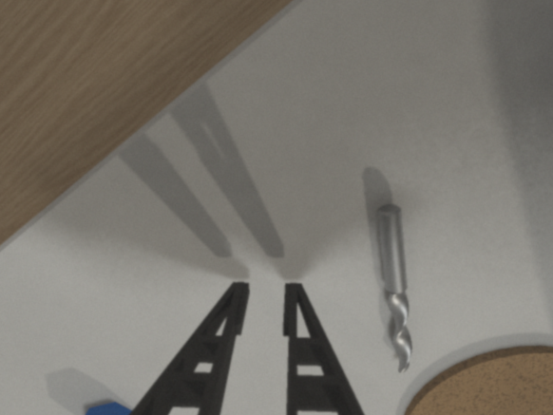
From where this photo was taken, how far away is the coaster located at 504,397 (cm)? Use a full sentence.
Along the camera's viewing axis, the coaster located at 504,397 is 14.3 centimetres out.
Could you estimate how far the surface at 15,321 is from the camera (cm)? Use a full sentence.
The depth of the surface at 15,321 is 14.5 centimetres.
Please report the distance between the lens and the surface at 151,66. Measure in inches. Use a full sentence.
The surface at 151,66 lies at roughly 36.6 inches from the camera.
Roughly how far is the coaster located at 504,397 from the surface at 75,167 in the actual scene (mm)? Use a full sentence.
The actual distance between the coaster located at 504,397 and the surface at 75,167 is close to 1186 millimetres.
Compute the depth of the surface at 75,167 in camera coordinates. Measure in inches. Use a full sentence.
Along the camera's viewing axis, the surface at 75,167 is 41.6 inches out.
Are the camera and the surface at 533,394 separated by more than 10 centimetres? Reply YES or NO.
YES
